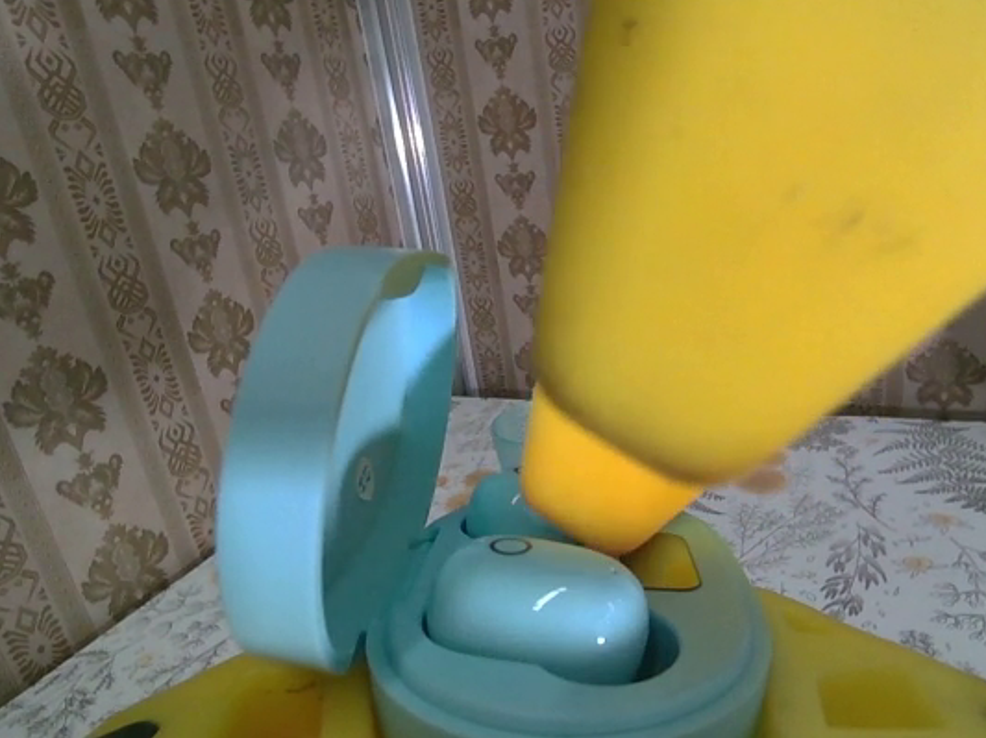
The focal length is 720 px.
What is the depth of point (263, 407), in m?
0.051
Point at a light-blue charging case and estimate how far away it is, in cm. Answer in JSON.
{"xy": [367, 446], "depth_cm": 7.9}
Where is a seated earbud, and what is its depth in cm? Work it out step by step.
Position in the image: (561, 607)
Edges: (436, 579), (648, 631)
Apparent span = sqrt((648 - 436)^2 + (631 - 579)^2) = 218 px
Actual span: about 2.0 cm
Distance = focal length * actual span / apparent span = 720 * 2.0 / 218 = 6.6 cm
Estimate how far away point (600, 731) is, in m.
0.054
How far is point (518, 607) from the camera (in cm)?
6.2
